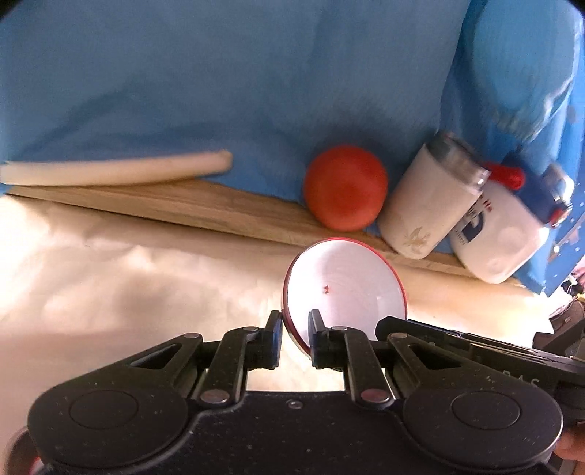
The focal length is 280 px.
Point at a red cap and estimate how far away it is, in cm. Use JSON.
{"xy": [507, 177], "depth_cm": 19.5}
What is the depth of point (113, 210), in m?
0.185
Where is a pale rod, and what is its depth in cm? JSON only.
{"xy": [117, 170], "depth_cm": 17.6}
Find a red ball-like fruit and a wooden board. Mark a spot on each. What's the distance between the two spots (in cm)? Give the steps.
Red ball-like fruit: pixel (346, 188), depth ≈ 20.3 cm
Wooden board: pixel (205, 208), depth ≈ 20.5 cm
Offset in the image plane ≈ 11.0 cm
Depth offset = 20.5 − 20.3 = 0.2 cm
Straight-line distance = √(offset in the image plane² + depth offset²) = √(11.0² + 0.2²) = 11.0 cm
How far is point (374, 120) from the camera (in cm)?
19.5
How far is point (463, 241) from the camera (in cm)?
25.3
